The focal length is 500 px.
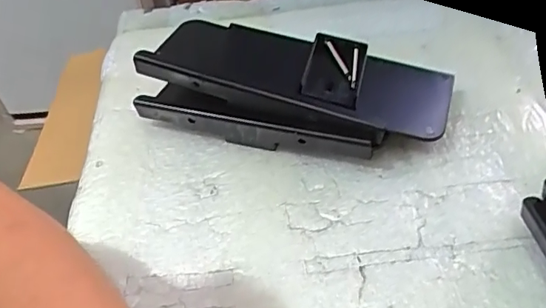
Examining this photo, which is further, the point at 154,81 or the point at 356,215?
the point at 154,81

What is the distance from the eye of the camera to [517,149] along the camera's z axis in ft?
1.07

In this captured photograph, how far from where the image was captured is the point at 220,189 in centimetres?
32.8

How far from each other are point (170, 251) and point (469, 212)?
0.18 metres

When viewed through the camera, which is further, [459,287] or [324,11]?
[324,11]

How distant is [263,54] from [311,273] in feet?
0.58

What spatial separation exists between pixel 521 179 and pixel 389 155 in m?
0.08

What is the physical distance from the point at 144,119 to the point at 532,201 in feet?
0.85

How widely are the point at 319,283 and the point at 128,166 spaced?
15.6cm

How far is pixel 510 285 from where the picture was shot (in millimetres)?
265

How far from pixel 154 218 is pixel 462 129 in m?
0.21

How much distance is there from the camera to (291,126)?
321 millimetres

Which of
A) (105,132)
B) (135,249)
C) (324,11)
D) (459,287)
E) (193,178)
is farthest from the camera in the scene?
(324,11)

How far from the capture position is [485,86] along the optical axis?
1.213ft

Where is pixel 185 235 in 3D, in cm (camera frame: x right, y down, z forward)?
(-5.3, 4.9, 30.5)

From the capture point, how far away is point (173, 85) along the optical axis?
339 mm

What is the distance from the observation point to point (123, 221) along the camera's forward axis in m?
0.31

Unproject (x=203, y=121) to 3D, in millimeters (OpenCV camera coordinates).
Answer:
(-48, -22, 348)

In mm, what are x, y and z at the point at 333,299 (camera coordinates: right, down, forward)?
(32, 77, 268)

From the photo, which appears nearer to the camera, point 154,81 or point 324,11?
point 154,81

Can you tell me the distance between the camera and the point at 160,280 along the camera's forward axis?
0.28 meters

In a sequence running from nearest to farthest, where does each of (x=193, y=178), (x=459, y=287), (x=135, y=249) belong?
1. (x=459, y=287)
2. (x=135, y=249)
3. (x=193, y=178)

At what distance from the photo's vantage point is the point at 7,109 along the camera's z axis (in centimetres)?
164.9
